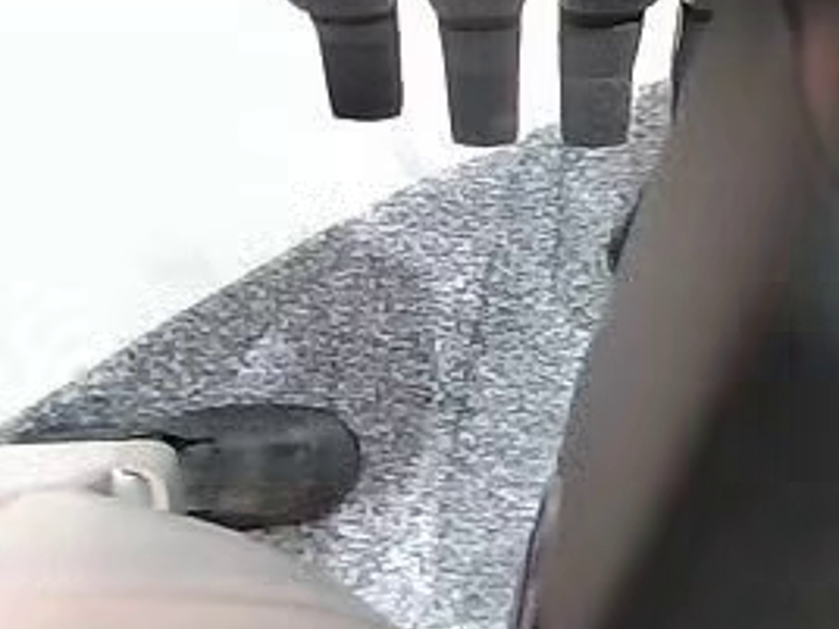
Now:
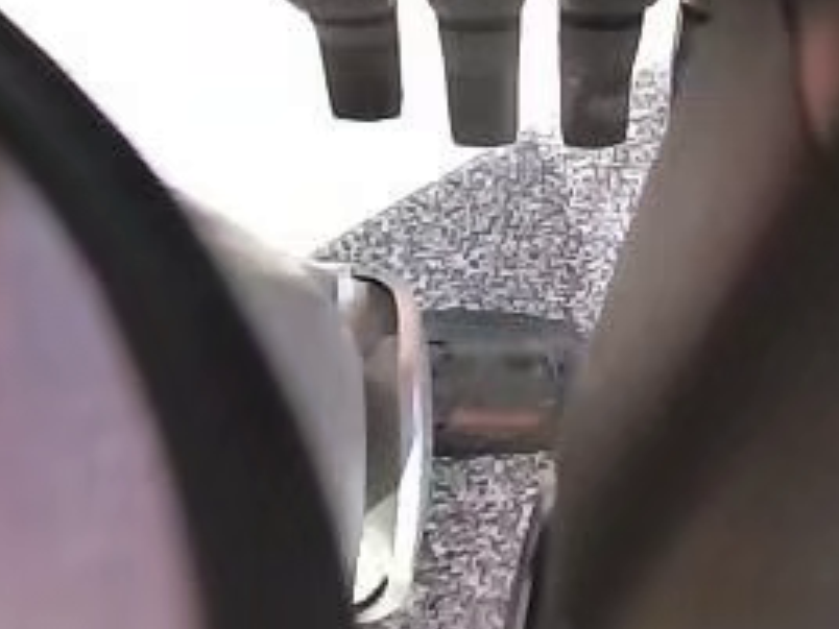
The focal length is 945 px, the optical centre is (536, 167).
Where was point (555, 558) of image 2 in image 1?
on the gripper
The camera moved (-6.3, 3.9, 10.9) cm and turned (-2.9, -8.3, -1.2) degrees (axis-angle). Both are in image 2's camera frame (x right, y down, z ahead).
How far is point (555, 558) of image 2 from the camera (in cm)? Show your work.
Same point in image 1: it moves with the camera, so can't triangulate
Estimated depth ~ 9.5 cm
